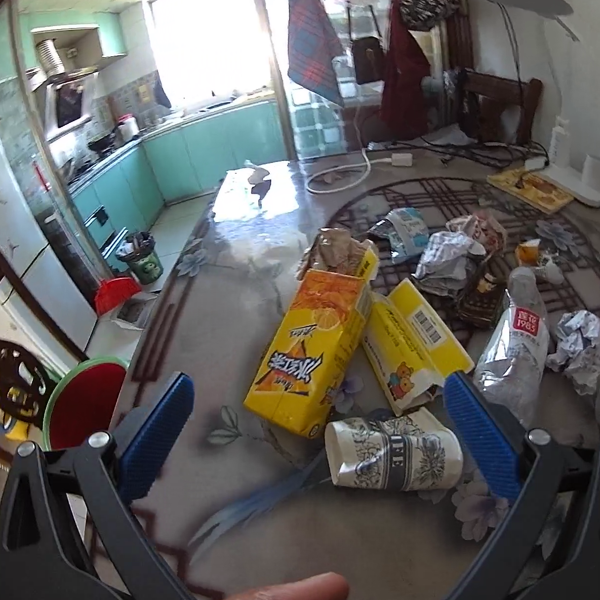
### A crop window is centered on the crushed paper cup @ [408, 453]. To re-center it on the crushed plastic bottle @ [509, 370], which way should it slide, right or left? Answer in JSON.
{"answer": "right"}

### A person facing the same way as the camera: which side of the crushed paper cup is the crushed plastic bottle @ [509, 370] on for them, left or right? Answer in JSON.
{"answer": "right"}

